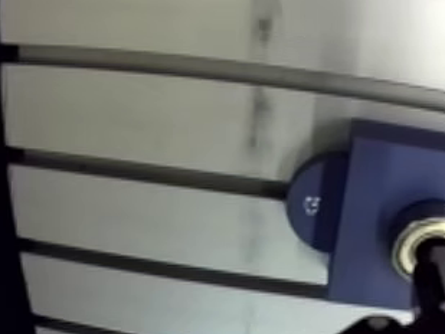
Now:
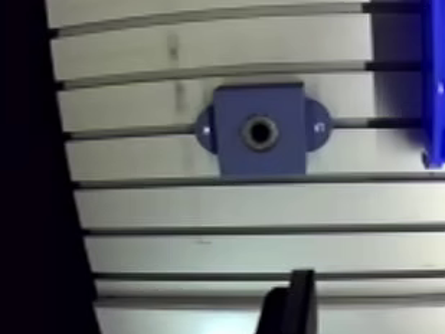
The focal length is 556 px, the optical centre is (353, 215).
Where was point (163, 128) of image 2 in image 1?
[211, 178]
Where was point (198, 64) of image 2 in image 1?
[308, 61]
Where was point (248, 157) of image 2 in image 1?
[390, 277]
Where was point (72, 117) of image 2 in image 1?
[29, 120]
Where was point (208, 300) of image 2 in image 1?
out of view
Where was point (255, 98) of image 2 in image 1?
[436, 168]
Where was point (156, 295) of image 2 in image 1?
out of view
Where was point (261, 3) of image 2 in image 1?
out of view
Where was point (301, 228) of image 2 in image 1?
out of view
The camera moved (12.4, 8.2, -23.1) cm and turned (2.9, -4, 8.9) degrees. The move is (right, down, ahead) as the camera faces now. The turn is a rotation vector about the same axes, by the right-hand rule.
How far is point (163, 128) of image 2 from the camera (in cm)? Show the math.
In image 1: (211, 178)
Lens distortion: too large to triangulate
Estimated depth ~ 47.8 cm
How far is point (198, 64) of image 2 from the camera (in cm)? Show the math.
In image 1: (308, 61)
Lens distortion: too large to triangulate
Estimated depth ~ 44.9 cm
